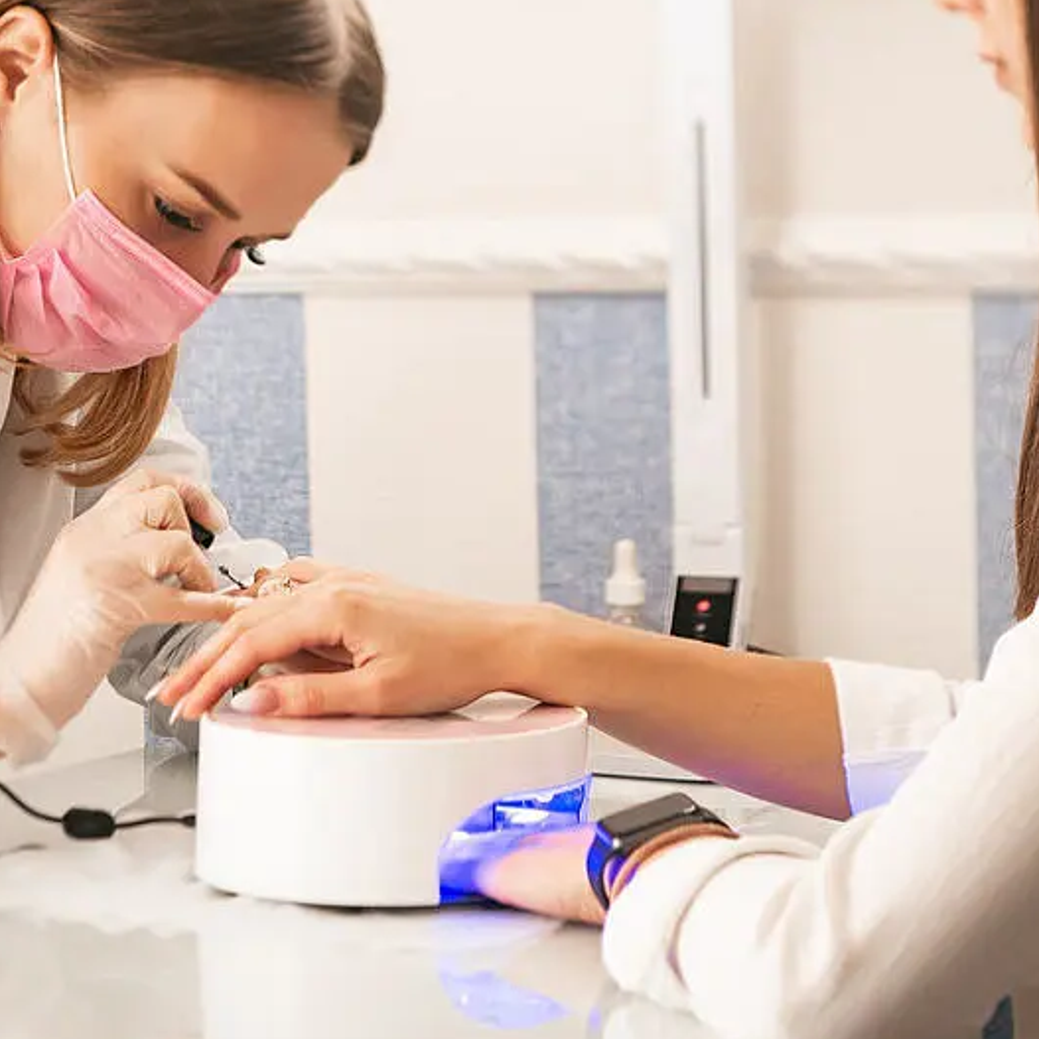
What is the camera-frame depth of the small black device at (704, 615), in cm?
206.8
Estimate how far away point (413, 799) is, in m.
1.220
